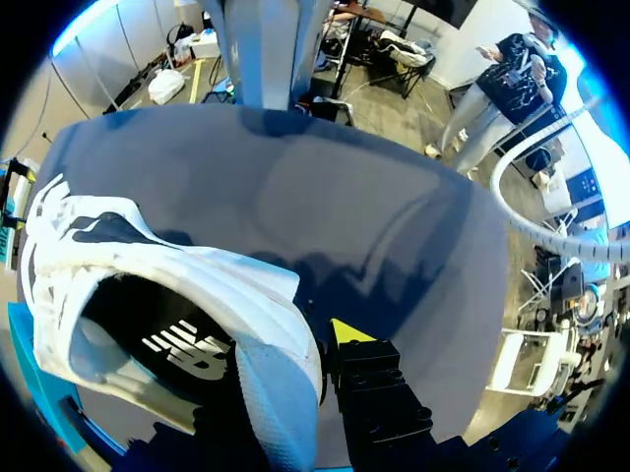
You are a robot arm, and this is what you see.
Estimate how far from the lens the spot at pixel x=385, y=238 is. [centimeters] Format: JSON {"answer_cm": 30.7}
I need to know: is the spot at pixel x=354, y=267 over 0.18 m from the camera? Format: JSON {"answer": true}
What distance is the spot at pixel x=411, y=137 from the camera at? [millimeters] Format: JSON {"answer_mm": 1378}
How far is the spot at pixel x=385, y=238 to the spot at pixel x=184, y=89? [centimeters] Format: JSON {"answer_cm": 202.0}
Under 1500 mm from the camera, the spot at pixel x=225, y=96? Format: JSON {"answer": true}
